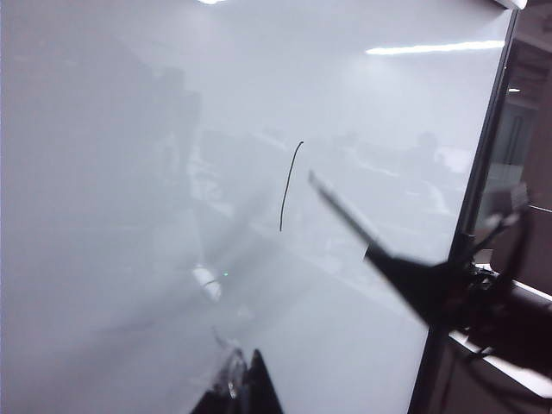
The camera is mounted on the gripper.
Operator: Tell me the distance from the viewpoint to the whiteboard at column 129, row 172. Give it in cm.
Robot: 32.9
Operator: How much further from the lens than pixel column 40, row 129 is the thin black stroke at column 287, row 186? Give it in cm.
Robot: 14.0
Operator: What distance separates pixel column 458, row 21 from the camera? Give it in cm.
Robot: 50.8
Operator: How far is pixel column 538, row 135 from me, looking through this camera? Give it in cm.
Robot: 256.0
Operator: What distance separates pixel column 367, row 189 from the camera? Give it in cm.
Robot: 49.7
